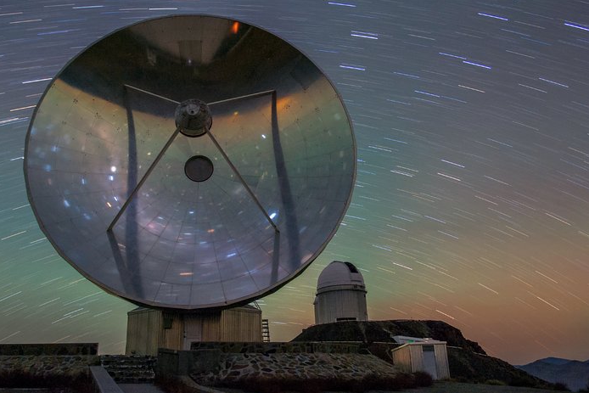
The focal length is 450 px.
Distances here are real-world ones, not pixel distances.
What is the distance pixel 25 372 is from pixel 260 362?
20.1 ft

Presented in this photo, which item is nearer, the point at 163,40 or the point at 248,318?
the point at 163,40

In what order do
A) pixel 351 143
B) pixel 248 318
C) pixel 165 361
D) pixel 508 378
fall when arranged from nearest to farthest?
pixel 165 361
pixel 351 143
pixel 248 318
pixel 508 378

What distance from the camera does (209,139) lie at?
16.3m

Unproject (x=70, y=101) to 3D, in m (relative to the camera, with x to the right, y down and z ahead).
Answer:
(-6.95, -2.96, 13.89)

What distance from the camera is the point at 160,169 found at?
614 inches

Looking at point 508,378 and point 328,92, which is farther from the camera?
point 508,378

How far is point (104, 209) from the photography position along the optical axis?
1396 cm

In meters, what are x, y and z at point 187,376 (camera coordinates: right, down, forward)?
(-2.65, 4.44, 11.04)

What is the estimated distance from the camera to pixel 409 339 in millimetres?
21793

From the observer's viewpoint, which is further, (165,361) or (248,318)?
(248,318)

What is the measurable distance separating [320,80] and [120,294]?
9134 millimetres

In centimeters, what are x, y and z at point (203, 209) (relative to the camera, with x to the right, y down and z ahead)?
(-311, 43, 1525)

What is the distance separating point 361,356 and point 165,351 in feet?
20.2

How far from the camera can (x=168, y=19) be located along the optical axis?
48.7 feet

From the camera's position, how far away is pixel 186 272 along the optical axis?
13.7 meters

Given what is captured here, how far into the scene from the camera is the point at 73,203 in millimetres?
13253

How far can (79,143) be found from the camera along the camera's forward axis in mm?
13956

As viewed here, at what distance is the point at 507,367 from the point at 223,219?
24.0 metres

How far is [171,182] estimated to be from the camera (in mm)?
15484

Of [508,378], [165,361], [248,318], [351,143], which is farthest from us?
[508,378]

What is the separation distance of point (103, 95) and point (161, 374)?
9.05 meters

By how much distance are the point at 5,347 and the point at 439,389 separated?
12672 millimetres
